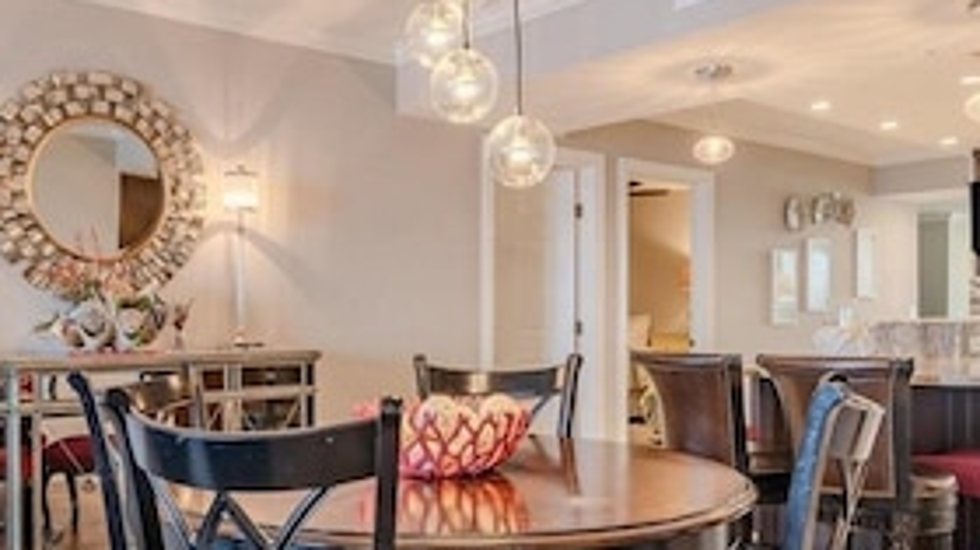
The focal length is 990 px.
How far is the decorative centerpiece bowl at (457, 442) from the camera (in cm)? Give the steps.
Edges: (400, 438), (527, 436)
Real size ≈ 26.4 cm
Apparent size = √((527 - 400)² + (438 - 436)²) = 127 px
Depth = focal length · real size / apparent size = 990 · 26.4 / 127 = 205.8 cm
